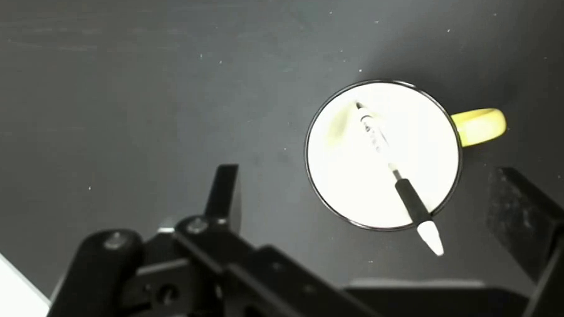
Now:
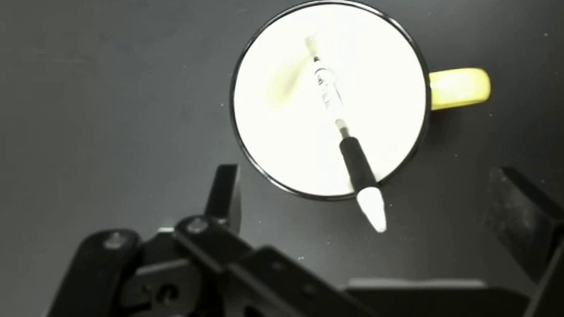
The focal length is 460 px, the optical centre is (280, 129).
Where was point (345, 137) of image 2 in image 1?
[399, 179]
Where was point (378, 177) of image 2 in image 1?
[429, 210]
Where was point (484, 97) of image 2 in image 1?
[502, 131]
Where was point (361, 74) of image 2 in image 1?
[403, 130]
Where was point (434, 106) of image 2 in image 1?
[464, 145]
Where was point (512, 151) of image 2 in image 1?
[531, 156]
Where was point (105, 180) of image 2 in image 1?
hidden
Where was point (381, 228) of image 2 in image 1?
[440, 254]
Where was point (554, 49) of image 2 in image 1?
[555, 68]
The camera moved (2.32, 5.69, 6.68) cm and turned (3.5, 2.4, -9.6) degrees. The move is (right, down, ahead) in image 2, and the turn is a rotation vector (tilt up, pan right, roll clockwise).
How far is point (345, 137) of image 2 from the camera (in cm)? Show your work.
Match in image 1: (399, 179)
Lens distortion: small
Without the rotation = (399, 179) rotated by (-3.5, -2.4, 9.6) degrees = (367, 225)
Parallax in y = 225 - 137 = 88 px
Pixels from centre = 225 - 129 = 96 px
Depth = (focal length * move down - pixels from centre * move ahead) / parallax = (460 * 5.69 - 96 * 6.68) / 88 = (2617.4 - 641.28) / 88 = 1976.12 / 88 = 22.5 cm
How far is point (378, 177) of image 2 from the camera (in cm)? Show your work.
Match in image 1: (429, 210)
Lens distortion: small
Without the rotation = (429, 210) rotated by (-3.5, -2.4, 9.6) degrees = (392, 260)
Parallax in y = 260 - 177 = 83 px
Pixels from centre = 260 - 129 = 131 px
Depth = (focal length * move down - pixels from centre * move ahead) / parallax = (460 * 5.69 - 131 * 6.68) / 83 = (2617.4 - 875.08) / 83 = 1742.32 / 83 = 21.0 cm
